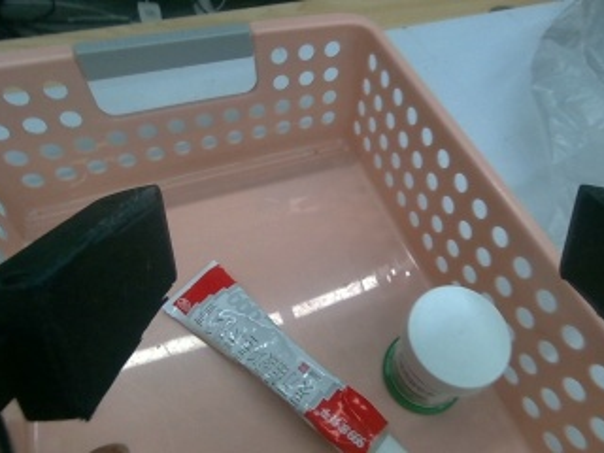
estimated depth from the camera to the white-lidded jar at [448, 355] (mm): 150
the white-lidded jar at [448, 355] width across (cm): 3.6
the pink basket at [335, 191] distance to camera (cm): 25.5
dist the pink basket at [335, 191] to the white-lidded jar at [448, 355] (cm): 13.3
